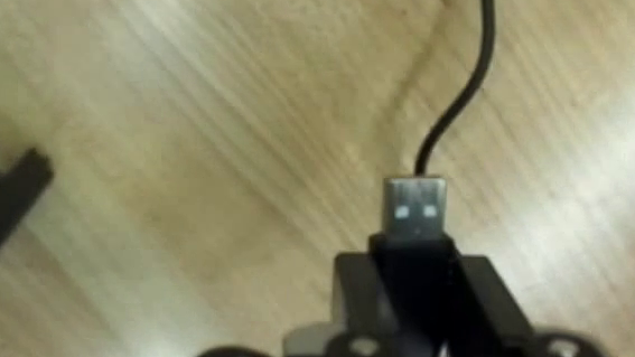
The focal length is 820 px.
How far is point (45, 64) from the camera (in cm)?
21.0
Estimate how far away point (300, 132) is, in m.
0.218
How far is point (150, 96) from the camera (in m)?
0.213
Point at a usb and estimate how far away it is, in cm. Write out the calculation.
Location: (414, 206)
Edges: (414, 178), (414, 240)
Span in the image = 240 - 178 = 62 px
True span ~ 1.2 cm
Distance from the camera = focal length * true span / span in the image = 820 * 1.2 / 62 = 15.9 cm
